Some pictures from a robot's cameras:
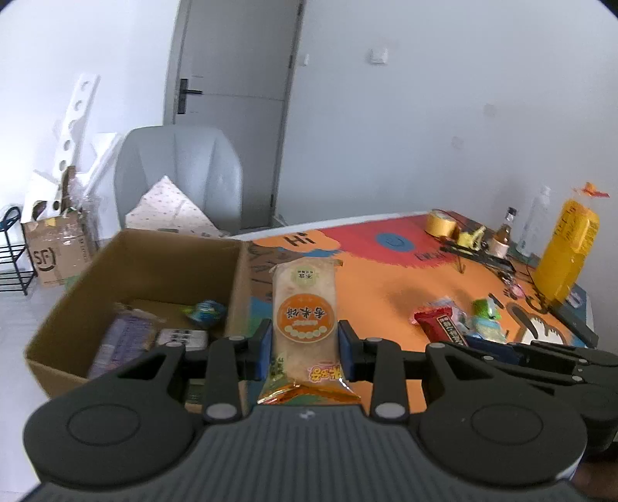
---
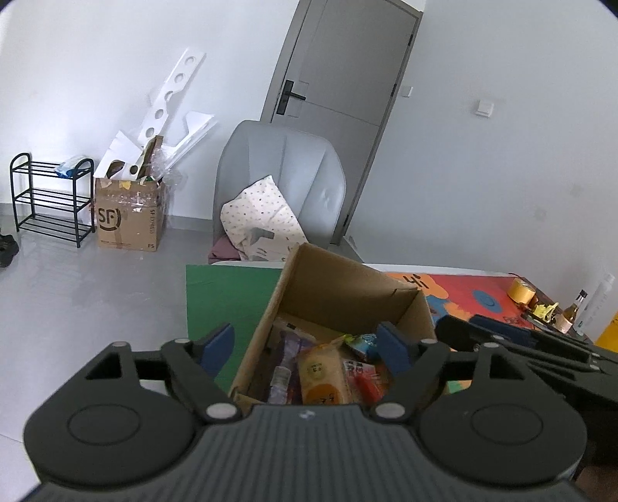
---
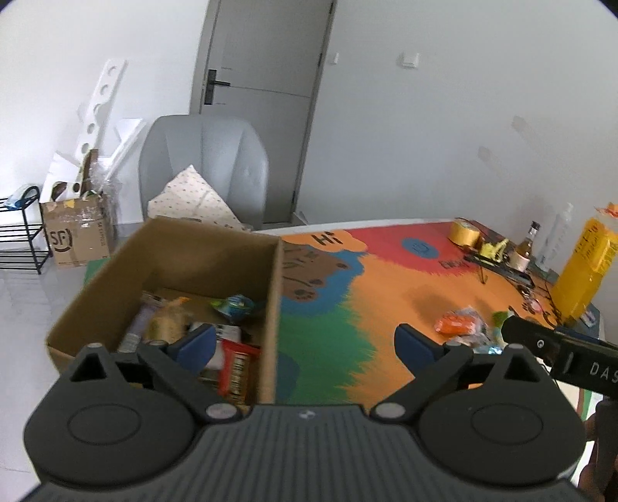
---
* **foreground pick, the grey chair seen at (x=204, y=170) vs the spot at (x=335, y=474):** The spot at (x=335, y=474).
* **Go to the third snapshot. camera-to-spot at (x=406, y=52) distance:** 44 in.
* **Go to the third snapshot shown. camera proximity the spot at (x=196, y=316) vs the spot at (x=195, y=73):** The spot at (x=196, y=316).
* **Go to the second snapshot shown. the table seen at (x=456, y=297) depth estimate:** 22 in.
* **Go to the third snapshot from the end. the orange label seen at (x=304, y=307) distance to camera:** 6 in.
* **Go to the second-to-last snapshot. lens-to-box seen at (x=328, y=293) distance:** 13 in.
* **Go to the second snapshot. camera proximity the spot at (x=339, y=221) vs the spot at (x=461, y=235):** The spot at (x=461, y=235).
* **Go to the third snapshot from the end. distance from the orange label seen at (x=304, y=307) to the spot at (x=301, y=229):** 19 in.
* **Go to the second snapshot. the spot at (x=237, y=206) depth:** 35 in.
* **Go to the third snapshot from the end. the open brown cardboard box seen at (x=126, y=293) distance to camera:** 12 in.
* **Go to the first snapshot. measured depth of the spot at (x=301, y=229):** 24 in.
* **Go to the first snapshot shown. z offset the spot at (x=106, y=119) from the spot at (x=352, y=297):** 32 in.
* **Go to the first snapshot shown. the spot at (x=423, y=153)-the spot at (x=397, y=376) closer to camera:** The spot at (x=397, y=376).
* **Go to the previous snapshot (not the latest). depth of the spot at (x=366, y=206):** 81 in.
